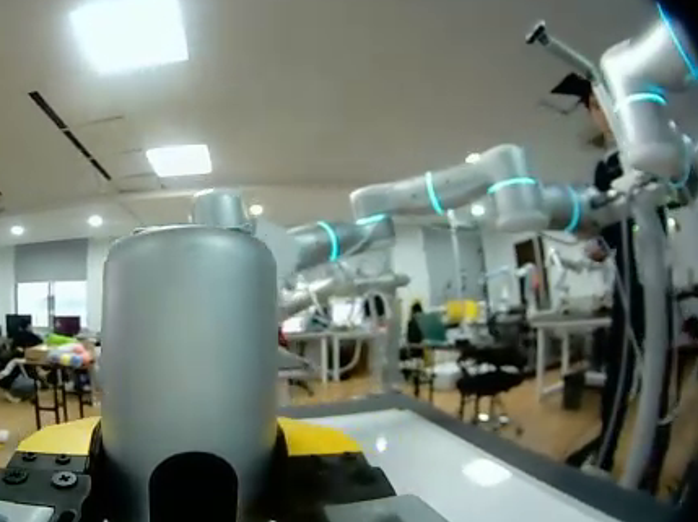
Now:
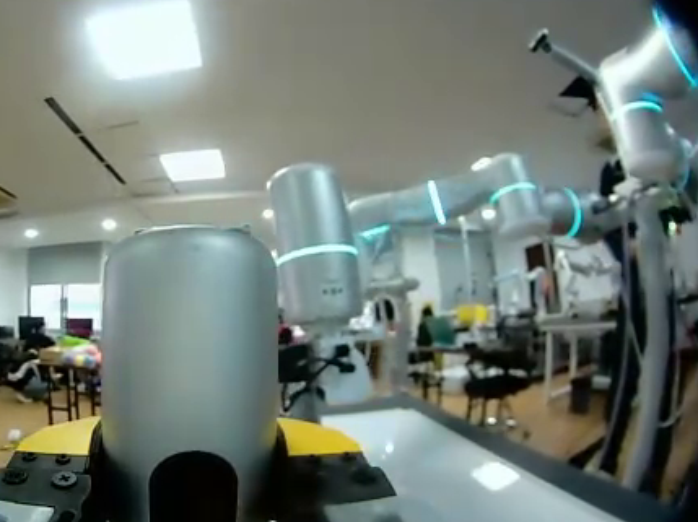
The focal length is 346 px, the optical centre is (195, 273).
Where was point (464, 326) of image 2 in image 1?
[454, 322]
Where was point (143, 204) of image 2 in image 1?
[129, 199]
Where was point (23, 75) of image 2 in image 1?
[8, 69]
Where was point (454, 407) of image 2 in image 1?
[446, 404]
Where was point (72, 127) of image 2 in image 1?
[57, 122]
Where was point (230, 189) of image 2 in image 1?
[217, 184]
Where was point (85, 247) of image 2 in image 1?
[71, 244]
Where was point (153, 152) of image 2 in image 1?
[139, 147]
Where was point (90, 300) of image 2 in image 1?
[77, 297]
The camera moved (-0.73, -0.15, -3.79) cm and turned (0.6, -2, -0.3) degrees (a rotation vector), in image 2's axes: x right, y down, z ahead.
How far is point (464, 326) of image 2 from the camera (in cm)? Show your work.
In image 1: (454, 322)
Lens distortion: too large to triangulate
Depth by eye ≈ 361.0 cm
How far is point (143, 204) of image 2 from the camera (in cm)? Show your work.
In image 1: (129, 199)
Lens distortion: small
With the camera's turn undone = (129, 199) rotated by (-0.6, 2, 0.3) degrees = (142, 203)
Disparity in x = 142 − 143 = -1 px, too small to triangulate
Depth by eye ≈ 433.9 cm
